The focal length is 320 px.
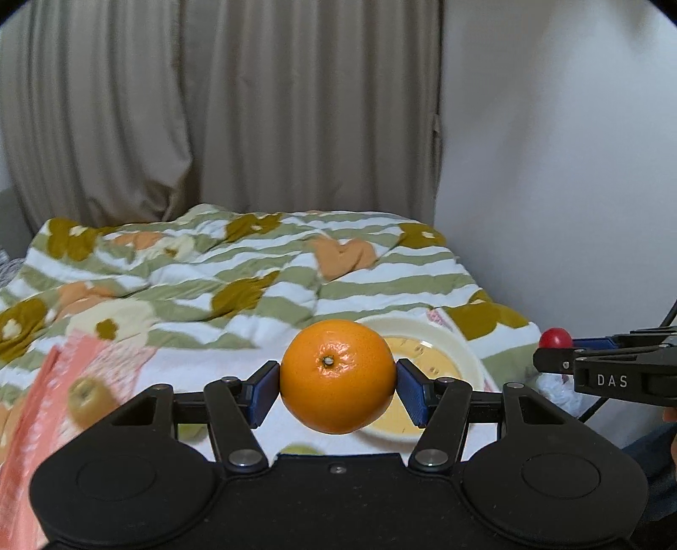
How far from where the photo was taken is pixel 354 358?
133mm

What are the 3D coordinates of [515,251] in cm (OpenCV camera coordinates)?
(57.9, -14.6, 91.8)

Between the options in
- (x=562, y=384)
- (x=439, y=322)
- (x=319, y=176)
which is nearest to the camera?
(x=439, y=322)

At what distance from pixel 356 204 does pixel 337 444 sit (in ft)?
4.419

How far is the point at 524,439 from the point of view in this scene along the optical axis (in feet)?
0.201

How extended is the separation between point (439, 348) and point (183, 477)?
1.366ft

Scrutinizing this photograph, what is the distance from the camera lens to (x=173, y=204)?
47.96 inches

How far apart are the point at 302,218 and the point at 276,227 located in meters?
0.132

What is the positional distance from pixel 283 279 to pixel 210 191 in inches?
30.86

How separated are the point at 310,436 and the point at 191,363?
0.663 ft

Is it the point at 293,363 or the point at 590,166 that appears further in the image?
the point at 590,166

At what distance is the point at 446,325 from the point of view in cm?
48.6

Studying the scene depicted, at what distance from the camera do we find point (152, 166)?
107.1cm

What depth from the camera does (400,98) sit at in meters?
1.203

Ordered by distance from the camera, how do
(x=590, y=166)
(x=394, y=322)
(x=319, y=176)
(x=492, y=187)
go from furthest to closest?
1. (x=319, y=176)
2. (x=492, y=187)
3. (x=590, y=166)
4. (x=394, y=322)

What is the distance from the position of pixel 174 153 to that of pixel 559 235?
1.395m

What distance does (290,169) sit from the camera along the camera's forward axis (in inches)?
53.24

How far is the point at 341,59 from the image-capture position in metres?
1.063

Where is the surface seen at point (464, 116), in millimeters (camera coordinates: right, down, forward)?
(496, -705, 1036)

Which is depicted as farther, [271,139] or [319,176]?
[319,176]

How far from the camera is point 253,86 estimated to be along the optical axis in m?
1.092

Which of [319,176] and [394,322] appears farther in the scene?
[319,176]

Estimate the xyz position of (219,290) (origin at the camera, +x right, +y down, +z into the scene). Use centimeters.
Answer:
(-33.0, -1.5, 83.4)
